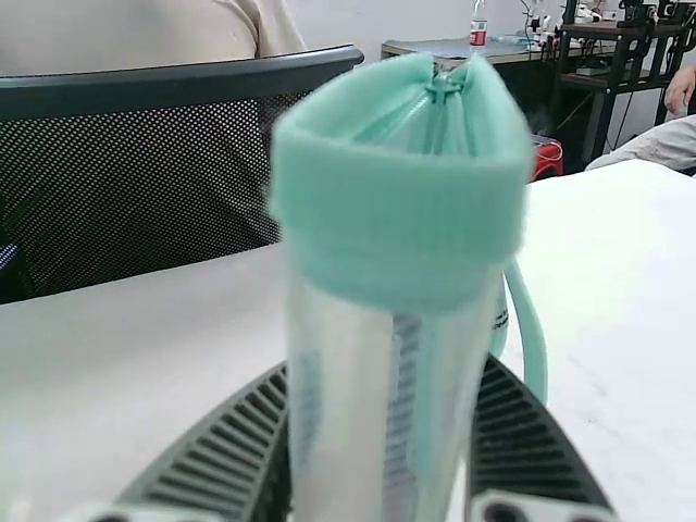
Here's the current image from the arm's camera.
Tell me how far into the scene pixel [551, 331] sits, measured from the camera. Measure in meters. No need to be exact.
Pixel [551, 331] sits 0.35 m from the camera.
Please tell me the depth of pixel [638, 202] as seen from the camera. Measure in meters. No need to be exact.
From the lens, pixel [638, 202] is about 0.55 m away.
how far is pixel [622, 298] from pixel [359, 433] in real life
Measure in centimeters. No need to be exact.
A straight line from pixel [359, 433] to pixel [622, 298] would be 36 cm long.
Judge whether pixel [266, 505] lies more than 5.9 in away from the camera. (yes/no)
no
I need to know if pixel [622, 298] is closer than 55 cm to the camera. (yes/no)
yes
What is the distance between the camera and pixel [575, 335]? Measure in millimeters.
Pixel [575, 335] has a depth from the camera of 350 mm.
